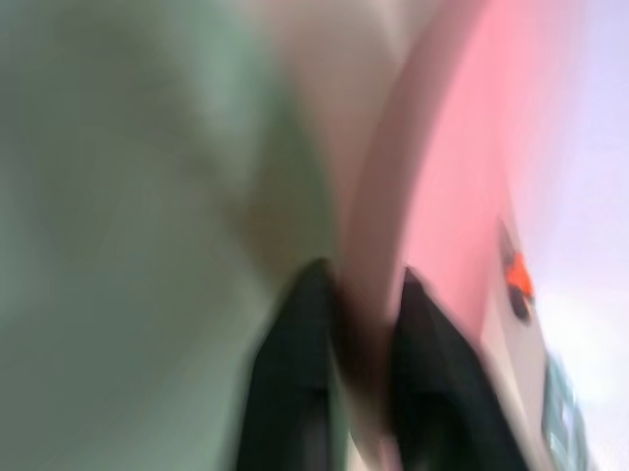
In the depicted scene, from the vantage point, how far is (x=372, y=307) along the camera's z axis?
7.3 centimetres

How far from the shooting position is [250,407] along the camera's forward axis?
61 mm

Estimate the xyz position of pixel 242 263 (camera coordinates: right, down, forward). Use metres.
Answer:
(-0.022, 0.008, 0.120)

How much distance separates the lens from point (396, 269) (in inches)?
3.05

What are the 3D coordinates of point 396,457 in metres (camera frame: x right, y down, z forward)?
(0.015, 0.040, 0.070)

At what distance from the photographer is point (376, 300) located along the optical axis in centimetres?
7.4

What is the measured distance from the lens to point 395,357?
0.219ft

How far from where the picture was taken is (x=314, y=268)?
76 millimetres

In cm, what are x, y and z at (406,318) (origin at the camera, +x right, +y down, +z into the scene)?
(1.6, 1.4, 6.8)

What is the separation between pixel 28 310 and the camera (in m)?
0.085

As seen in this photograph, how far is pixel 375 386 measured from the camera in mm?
71

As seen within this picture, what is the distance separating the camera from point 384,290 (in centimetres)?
7.5
